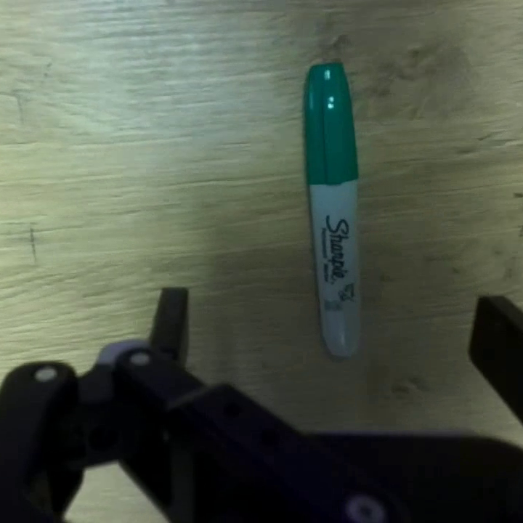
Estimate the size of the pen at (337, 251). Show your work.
Real size ≈ 14.3 cm
Opposite edges: (324, 64), (345, 357)
Size in pixels = √((345 - 324)² + (357 - 64)²) = 294 px
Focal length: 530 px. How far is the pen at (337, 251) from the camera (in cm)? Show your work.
Depth = focal length · real size / size in pixels = 530 · 14.3 / 294 = 25.8 cm
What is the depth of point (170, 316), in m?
0.138
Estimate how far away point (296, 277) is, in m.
0.273
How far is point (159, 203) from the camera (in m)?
0.260
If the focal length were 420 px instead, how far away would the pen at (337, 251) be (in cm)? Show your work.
Depth = focal length · real size / size in pixels = 420 · 14.3 / 294 = 20.4 cm
